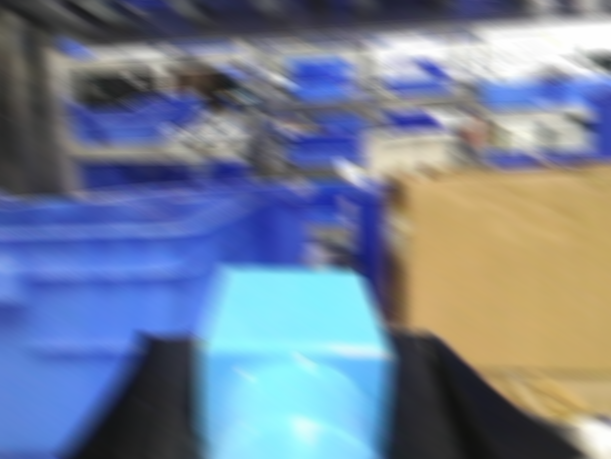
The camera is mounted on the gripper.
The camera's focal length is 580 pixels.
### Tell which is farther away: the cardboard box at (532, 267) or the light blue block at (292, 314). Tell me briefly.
the cardboard box

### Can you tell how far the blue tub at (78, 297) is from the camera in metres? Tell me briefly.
Depth: 0.364 m.

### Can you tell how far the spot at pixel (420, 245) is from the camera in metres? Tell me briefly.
0.453 m or so.

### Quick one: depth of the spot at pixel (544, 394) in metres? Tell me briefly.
0.452 m from the camera.

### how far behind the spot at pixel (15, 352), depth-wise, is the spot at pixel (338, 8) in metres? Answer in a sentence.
The spot at pixel (338, 8) is farther by 0.618 m.

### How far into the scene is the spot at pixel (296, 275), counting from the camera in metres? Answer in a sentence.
The camera is 0.116 m from the spot at pixel (296, 275).

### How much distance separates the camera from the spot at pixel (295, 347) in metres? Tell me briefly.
0.090 m or so.

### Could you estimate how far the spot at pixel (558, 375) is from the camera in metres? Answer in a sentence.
It's roughly 0.448 m from the lens.

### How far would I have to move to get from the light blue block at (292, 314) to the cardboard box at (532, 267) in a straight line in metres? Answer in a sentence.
They're about 0.382 m apart.

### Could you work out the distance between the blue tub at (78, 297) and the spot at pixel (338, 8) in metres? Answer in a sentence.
It comes to 0.786 m.

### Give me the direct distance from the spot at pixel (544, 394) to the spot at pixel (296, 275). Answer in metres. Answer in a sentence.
It's about 0.400 m.

